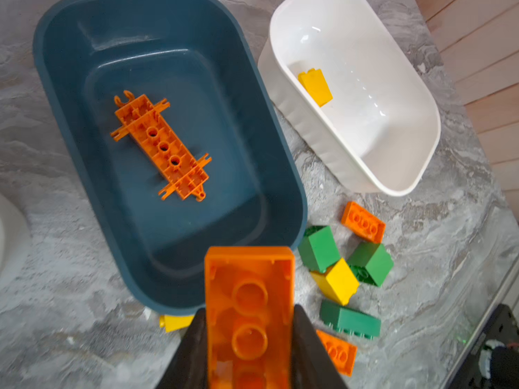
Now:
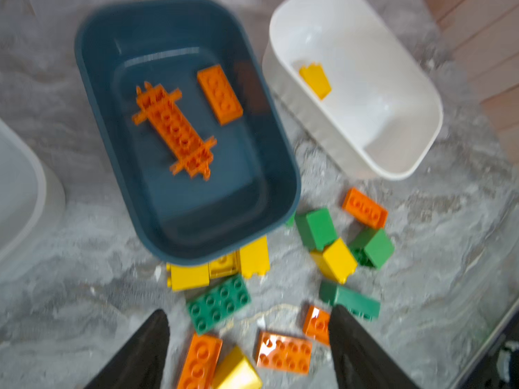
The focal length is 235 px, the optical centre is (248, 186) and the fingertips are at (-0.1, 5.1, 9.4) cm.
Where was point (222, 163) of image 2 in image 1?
[218, 182]
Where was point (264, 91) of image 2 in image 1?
[265, 100]
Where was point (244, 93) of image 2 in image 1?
[240, 102]
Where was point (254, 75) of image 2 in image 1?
[254, 83]
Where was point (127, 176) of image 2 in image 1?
[106, 206]
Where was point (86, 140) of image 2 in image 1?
[52, 159]
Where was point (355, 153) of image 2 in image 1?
[357, 167]
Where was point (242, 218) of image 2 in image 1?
[241, 241]
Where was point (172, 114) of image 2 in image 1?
[159, 129]
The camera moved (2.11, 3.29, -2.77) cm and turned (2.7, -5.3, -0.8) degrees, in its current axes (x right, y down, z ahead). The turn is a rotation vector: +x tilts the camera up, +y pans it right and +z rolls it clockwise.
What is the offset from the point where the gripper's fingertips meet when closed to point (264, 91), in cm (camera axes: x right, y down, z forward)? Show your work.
Match in image 1: (265, 100)
Lens distortion: small
Corrected for the turn = (265, 100) rotated by (-2.7, 5.3, 0.8) degrees = (288, 112)
Disparity in x = 288 − 264 = 24 px
Pixels from centre = 288 − 248 = 40 px
Depth = (focal length × move right − pixels from centre × move ahead) ÷ disparity = (235 × 2.11 − 40 × (-2.77)) ÷ 24 = (495.85 − (-110.8)) ÷ 24 = 606.65 ÷ 24 = 25.3 cm
Right of the camera ≈ 1.8 cm
Down from the camera ≈ -9.6 cm
From the fingertips = (right, down, depth) − fingertips = (1.8, -9.6, 25.3) − (-0.1, 5.1, 9.4) = (1.9, -14.7, 15.9) cm
Between the fingers? no
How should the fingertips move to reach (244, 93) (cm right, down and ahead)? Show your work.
Match in image 1: (240, 102)
Lens distortion: small, but non-square pixels can throw off triangulation
Estimated depth ≈ 28.8 cm
Right of the camera ≈ -0.5 cm
Down from the camera ≈ -10.6 cm
From the fingertips = (right, down, depth) − fingertips = (-0.5, -10.6, 28.8) − (-0.1, 5.1, 9.4) = (-0.4, -15.7, 19.4) cm
Between the fingers? no
